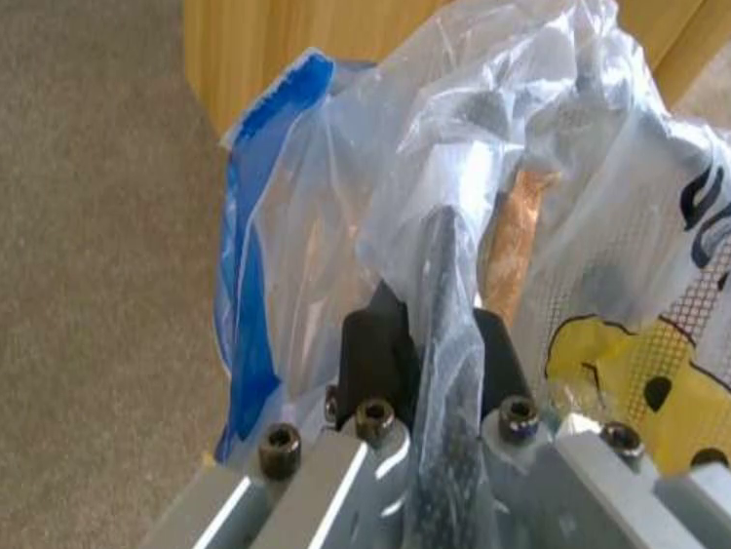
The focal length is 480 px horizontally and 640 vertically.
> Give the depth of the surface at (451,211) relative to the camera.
roughly 11.7 centimeters
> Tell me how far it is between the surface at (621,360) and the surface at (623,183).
roughly 7.0 centimeters
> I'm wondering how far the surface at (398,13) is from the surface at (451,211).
roughly 24.2 centimeters
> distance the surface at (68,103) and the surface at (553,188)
roughly 62.6 centimeters
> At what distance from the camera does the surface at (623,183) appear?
roughly 17.8 centimeters
